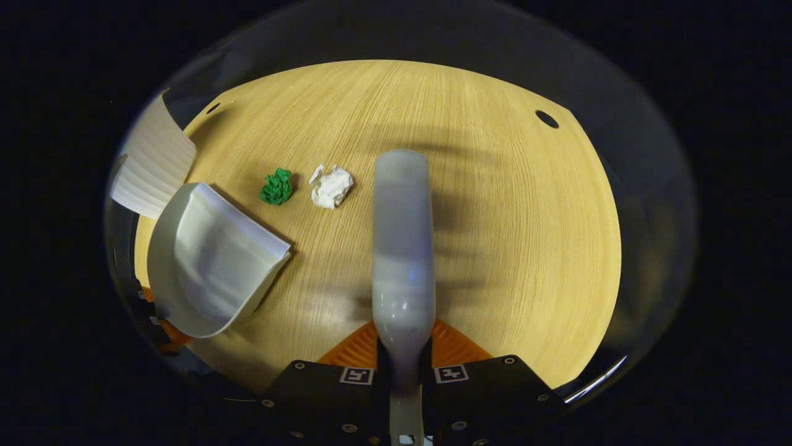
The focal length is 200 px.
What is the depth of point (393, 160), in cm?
12.1
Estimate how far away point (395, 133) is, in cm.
22.3
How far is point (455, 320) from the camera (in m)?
0.161
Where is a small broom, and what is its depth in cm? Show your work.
Pixel: (402, 235)
Opposite edges: (372, 297), (435, 297)
Size in pixels = 435 - 372 = 63 px
Actual size ~ 3.6 cm
Distance from the camera = focal length * actual size / size in pixels = 200 * 3.6 / 63 = 11.4 cm
